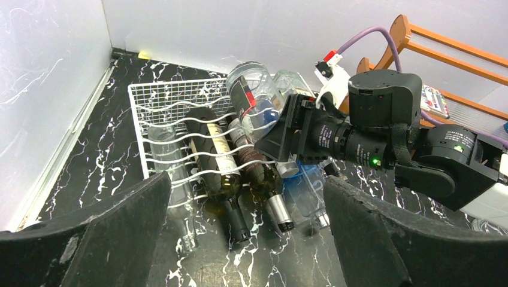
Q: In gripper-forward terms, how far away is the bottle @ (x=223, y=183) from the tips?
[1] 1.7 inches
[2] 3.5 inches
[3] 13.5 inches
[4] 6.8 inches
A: 4
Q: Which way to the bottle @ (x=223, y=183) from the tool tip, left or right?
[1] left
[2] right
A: 1
